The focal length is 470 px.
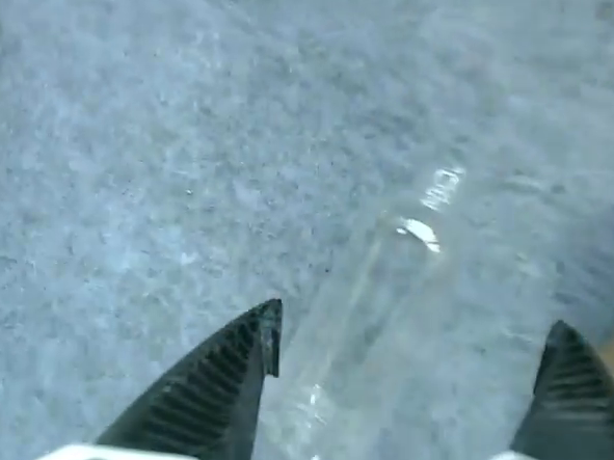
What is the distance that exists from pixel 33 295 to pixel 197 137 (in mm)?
101

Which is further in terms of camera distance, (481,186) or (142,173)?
(142,173)

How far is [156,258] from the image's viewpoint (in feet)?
0.666

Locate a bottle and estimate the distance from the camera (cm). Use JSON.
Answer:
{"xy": [377, 323], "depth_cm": 18.2}

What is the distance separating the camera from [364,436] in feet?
0.589

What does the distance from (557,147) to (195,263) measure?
0.151m

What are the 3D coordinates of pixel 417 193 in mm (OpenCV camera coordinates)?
(44, -14, 184)

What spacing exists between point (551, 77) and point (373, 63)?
6.9 centimetres

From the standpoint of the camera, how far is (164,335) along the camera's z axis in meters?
0.199

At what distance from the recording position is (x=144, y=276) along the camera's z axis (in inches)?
8.00

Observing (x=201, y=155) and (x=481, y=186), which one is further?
(x=201, y=155)

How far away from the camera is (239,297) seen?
0.637 ft

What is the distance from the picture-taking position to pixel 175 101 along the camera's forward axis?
209 millimetres

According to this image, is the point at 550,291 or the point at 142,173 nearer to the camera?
the point at 550,291

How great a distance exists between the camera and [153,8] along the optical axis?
21.5 centimetres

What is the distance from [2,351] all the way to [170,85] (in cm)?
13.9

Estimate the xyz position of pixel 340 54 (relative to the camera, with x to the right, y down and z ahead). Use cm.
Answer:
(1.4, -7.4, 19.6)

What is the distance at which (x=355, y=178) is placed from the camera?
0.621ft
